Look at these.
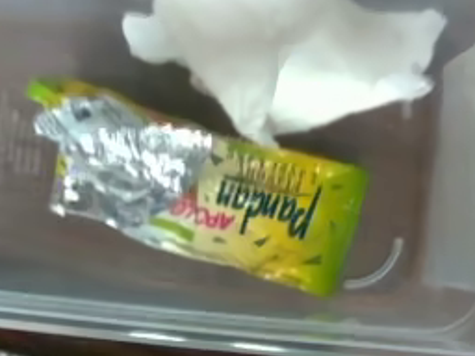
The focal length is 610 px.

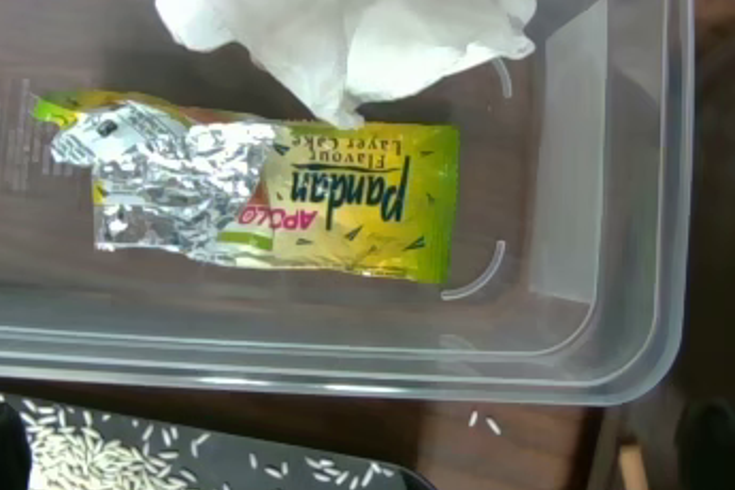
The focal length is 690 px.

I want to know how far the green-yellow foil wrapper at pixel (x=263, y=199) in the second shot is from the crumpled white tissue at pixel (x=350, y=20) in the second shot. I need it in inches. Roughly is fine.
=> 3 inches
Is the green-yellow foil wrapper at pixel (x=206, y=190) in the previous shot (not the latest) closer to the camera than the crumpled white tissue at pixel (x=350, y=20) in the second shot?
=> no
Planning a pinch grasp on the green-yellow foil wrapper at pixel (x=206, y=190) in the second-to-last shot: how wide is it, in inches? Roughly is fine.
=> 2 inches
